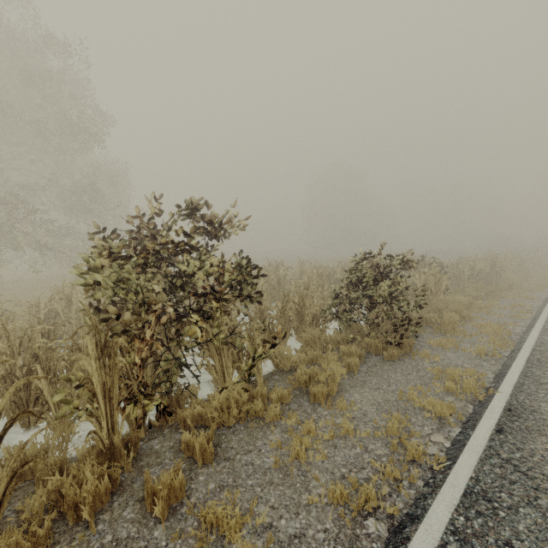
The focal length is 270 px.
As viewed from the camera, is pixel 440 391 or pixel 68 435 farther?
pixel 440 391

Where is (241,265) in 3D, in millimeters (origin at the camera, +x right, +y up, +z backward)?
(-590, 149, -5031)

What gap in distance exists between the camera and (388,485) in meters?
3.05

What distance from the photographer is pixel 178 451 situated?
142 inches

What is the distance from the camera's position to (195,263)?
4.45 meters

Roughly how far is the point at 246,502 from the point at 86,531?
1.52m

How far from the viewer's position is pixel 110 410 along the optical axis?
3.42m

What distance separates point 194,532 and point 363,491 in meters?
1.69

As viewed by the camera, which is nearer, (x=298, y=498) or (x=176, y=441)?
(x=298, y=498)

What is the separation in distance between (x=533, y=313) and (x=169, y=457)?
12.6 m

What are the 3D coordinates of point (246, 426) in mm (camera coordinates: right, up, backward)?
(-414, -2275, -4078)

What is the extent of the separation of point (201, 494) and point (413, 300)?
32.4ft

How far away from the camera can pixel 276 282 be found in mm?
12312

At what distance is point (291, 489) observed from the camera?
303 centimetres

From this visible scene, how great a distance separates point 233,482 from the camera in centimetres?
313

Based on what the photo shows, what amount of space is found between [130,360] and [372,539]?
3057 mm

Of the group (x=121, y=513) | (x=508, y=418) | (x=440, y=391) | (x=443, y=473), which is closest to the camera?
(x=121, y=513)

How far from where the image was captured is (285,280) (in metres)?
13.5

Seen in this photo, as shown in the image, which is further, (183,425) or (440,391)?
(440,391)

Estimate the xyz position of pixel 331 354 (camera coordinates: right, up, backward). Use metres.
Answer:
(1.30, -1.82, -6.15)

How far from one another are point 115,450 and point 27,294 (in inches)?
633

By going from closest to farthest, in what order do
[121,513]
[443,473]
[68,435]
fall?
[121,513] < [443,473] < [68,435]

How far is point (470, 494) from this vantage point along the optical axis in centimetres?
276
